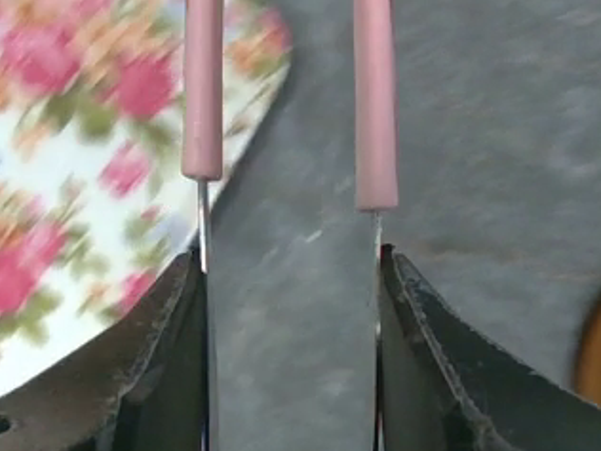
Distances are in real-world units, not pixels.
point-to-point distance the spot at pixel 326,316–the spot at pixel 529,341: 88 mm
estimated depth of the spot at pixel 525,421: 77 mm
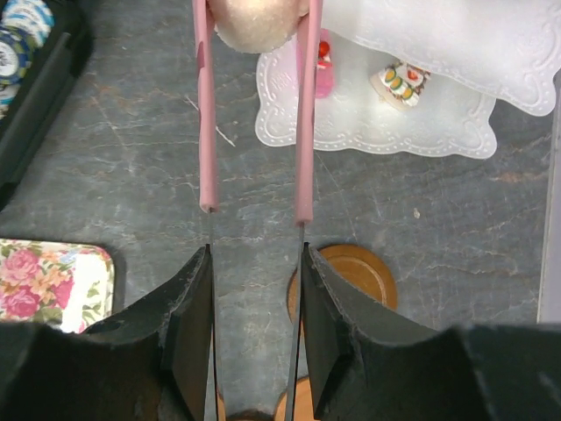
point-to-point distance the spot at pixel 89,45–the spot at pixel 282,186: 230 mm
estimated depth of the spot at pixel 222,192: 372 mm
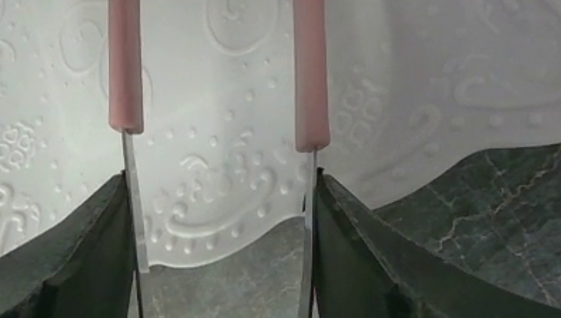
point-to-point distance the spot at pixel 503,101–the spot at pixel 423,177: 26 mm
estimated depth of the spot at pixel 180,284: 220 mm
